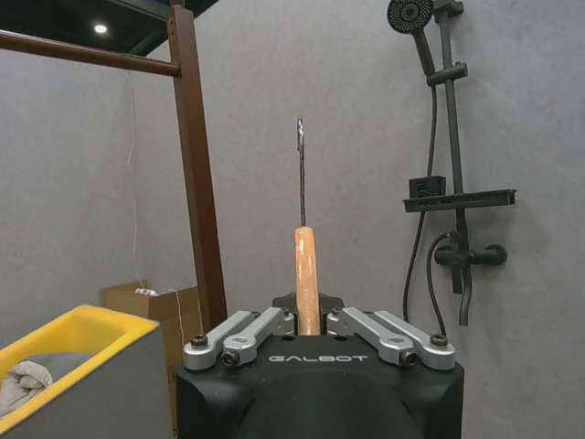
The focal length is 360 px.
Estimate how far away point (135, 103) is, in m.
2.28
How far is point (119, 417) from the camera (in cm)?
133.0
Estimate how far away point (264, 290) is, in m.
1.69
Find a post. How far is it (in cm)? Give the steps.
Position in the image: (181, 26)
Endpoints: (184, 168), (209, 165)
Apparent size = √((209 - 184)² + (168 - 165)²) = 25 px
Actual size ≈ 4.5 cm
Distance from the camera = focal length × actual size / apparent size = 360 × 4.5 / 25 = 64.8 cm
